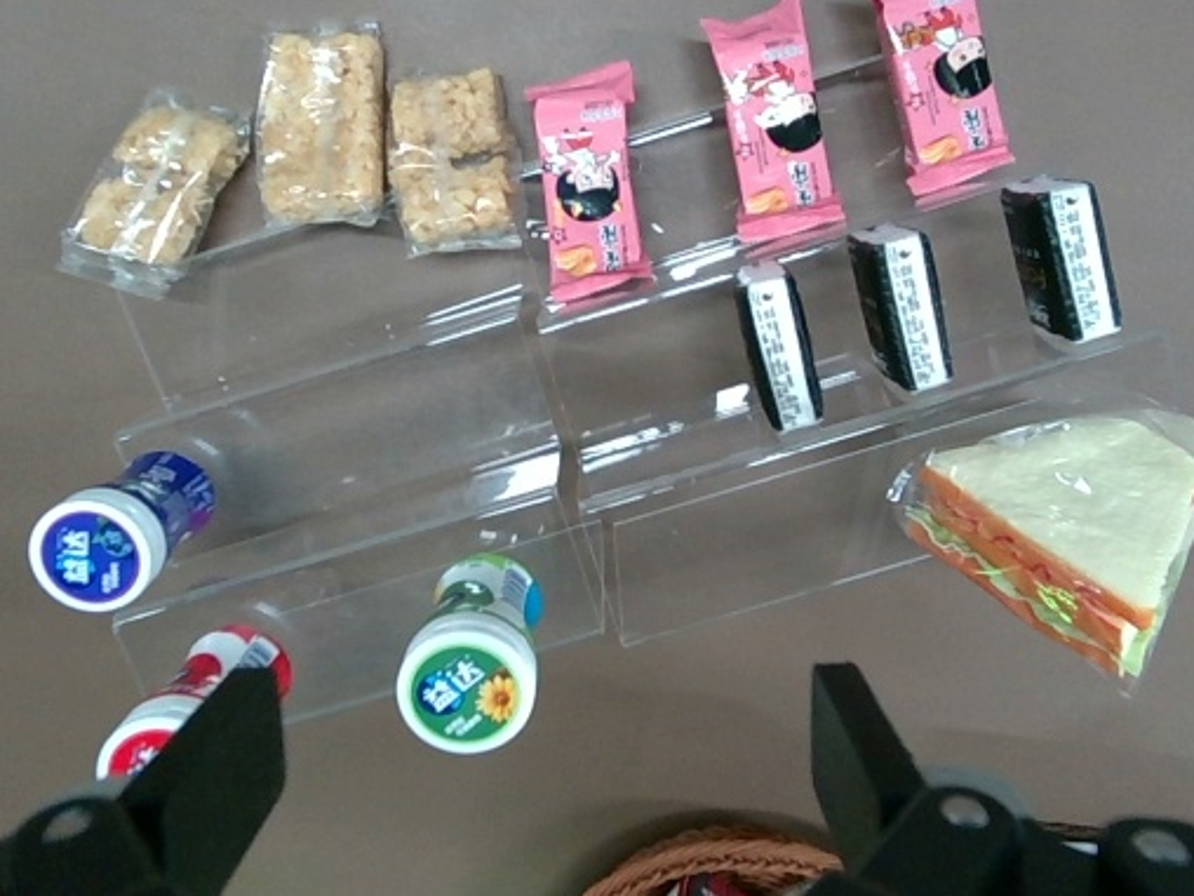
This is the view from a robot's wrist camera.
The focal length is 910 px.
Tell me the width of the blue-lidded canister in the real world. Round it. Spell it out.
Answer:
Five centimetres
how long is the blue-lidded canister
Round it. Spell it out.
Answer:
Nine centimetres
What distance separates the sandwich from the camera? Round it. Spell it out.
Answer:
Thirty-seven centimetres
